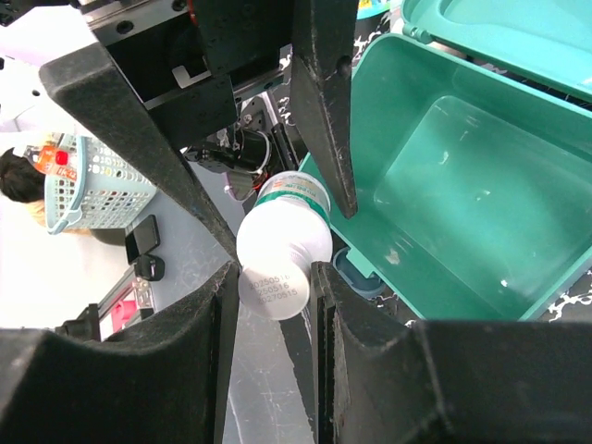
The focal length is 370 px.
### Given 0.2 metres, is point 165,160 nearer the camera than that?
yes

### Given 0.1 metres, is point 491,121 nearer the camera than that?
no

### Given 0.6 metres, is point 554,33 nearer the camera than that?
yes

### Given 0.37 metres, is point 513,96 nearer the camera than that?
yes

